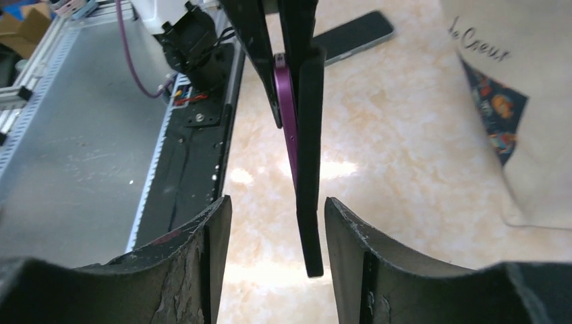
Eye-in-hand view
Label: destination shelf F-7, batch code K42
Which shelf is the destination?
Shelf F-7
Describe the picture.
A gripper's two black fingers point toward a thin black and purple item held upright above a pale speckled surface, with robot parts on the left and a beige bag-like object on the right.
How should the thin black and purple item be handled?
Grip it gently by its flat sides so it doesn't slip or bend.
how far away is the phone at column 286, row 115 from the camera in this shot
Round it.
The depth is 15 centimetres.
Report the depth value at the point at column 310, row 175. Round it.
Estimated at 16 centimetres.
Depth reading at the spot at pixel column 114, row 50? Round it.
68 centimetres, roughly.
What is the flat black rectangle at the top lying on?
The flat black rectangle is lying on the pale speckled surface.
